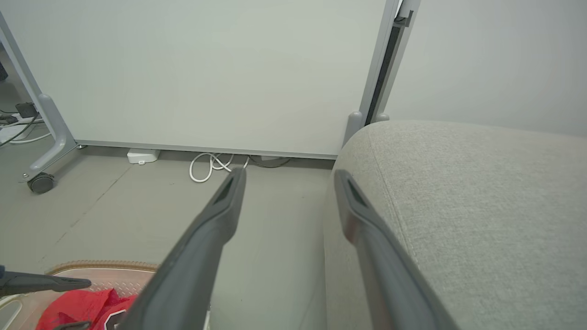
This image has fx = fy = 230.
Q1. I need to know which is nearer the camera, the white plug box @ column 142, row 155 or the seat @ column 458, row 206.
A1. seat

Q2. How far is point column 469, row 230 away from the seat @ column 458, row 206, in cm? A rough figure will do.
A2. 3

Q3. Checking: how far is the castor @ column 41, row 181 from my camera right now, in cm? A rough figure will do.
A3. 64

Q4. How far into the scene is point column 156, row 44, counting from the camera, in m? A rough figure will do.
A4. 0.56

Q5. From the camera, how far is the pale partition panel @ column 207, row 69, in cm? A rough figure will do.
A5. 60

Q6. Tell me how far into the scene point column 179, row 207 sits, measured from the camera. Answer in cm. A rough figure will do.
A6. 65

